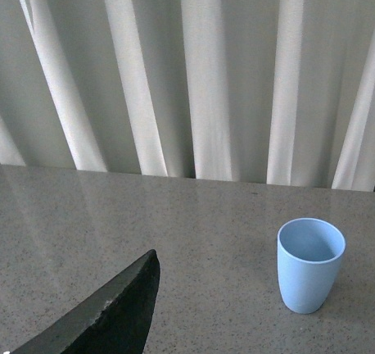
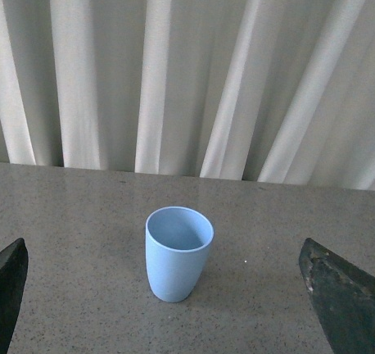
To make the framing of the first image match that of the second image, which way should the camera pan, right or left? Right.
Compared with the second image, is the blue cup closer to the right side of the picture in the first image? Yes.
